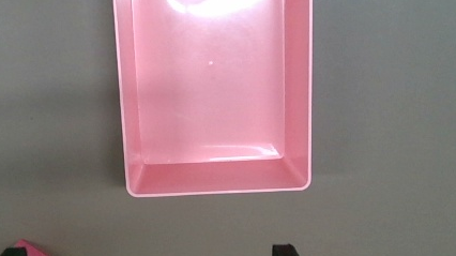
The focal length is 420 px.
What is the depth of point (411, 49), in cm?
60.6
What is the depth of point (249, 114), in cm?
62.8
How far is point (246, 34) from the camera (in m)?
0.60
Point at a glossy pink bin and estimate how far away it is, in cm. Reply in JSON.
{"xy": [212, 12], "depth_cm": 60.1}
